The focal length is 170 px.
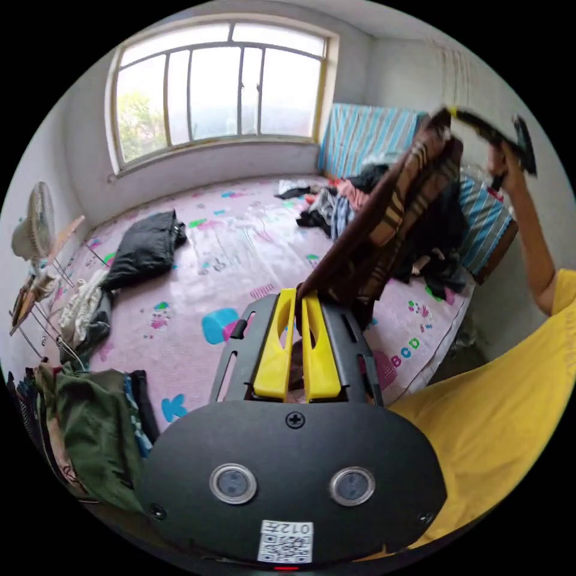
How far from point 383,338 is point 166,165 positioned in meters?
2.402

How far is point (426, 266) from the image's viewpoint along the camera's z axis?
0.820 m

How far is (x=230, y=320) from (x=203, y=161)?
75.94 inches

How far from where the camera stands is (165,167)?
1.216 metres

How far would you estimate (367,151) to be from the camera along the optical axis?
4.124ft

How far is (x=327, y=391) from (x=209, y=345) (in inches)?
22.25

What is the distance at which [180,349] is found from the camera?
49.9 centimetres

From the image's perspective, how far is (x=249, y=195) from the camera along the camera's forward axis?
4.605 ft

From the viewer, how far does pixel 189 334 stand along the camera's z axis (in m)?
0.540

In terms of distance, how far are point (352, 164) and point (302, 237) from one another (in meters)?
1.398

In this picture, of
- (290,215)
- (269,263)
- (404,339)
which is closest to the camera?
(404,339)

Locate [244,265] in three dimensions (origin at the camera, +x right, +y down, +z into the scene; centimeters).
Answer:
(-22.1, -13.5, 78.4)

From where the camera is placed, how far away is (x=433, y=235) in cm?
76.0

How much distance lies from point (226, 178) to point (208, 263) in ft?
5.204

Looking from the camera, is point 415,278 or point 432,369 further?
point 415,278

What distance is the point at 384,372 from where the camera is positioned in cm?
48.4

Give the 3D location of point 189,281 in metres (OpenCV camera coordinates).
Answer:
(-0.467, -0.058, 0.699)

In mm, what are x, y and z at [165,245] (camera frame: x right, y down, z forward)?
(-662, -253, 726)

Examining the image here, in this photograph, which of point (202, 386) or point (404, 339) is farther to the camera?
point (404, 339)

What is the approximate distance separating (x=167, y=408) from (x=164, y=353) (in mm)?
198

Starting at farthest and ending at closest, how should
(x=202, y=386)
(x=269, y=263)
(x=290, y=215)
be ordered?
(x=290, y=215) → (x=269, y=263) → (x=202, y=386)

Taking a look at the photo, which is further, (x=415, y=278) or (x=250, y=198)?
(x=250, y=198)

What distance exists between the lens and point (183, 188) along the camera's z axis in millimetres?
1521
